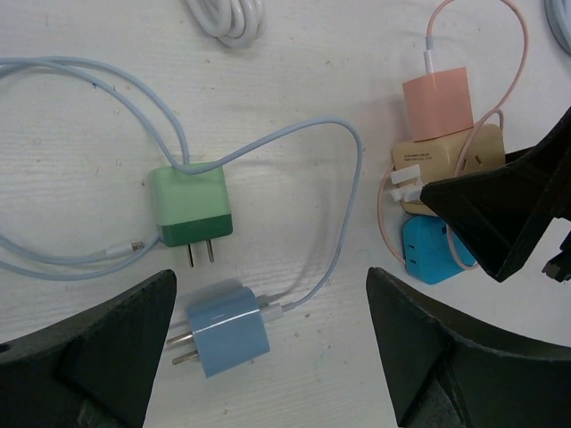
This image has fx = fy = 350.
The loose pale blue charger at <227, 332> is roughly 1.6 inches across.
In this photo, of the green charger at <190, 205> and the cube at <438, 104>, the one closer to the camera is the green charger.
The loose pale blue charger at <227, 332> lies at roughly 8.1 inches from the camera.
